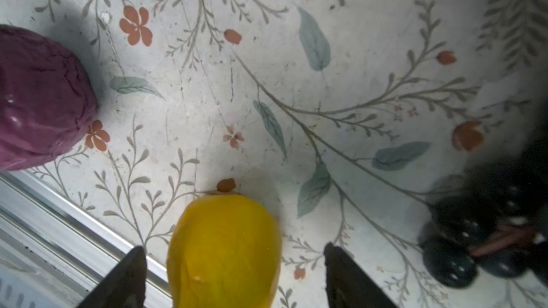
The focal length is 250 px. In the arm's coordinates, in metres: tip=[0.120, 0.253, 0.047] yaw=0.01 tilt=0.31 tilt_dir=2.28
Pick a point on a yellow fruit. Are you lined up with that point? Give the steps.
Yellow fruit: at (225, 264)
Where the gripper would land: (240, 262)
Gap right in the image ≈ -0.004 m
Gap up in the image ≈ 0.002 m
Image right, in the arm's axes = (cos(yaw), sin(yaw)) = (cos(0.01), sin(0.01)) = (1.000, 0.010)
Image up, in the arm's axes = (-sin(yaw), cos(yaw)) = (-0.010, 1.000)
Move = gap right · image right + gap up · image up = -0.004 · (1.000, 0.010) + 0.002 · (-0.010, 1.000) = (-0.004, 0.002) m
Goal = tip + move = (0.120, 0.253) + (-0.004, 0.002) = (0.116, 0.255) m
Length of the move = √((-0.004)² + 0.002²) = 0.004 m
Lined up (within 0.02 m)? 0.004 < 0.02, so yes
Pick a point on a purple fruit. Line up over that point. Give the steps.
Purple fruit: at (8, 95)
Where the gripper would land: (240, 262)
Gap right in the image ≈ -0.088 m
Gap up in the image ≈ 0.058 m
Image right, in the arm's axes = (cos(yaw), sin(yaw)) = (cos(0.01), sin(0.01)) = (1.000, 0.010)
Image up, in the arm's axes = (-sin(yaw), cos(yaw)) = (-0.010, 1.000)
Move = gap right · image right + gap up · image up = -0.088 · (1.000, 0.010) + 0.058 · (-0.010, 1.000) = (-0.089, 0.057) m
Goal = tip + move = (0.120, 0.253) + (-0.089, 0.057) = (0.031, 0.310) m
Length of the move = √((-0.089)² + 0.057²) = 0.106 m
Lined up to begin with (within 0.02 m)? 0.106 ≥ 0.02, so no
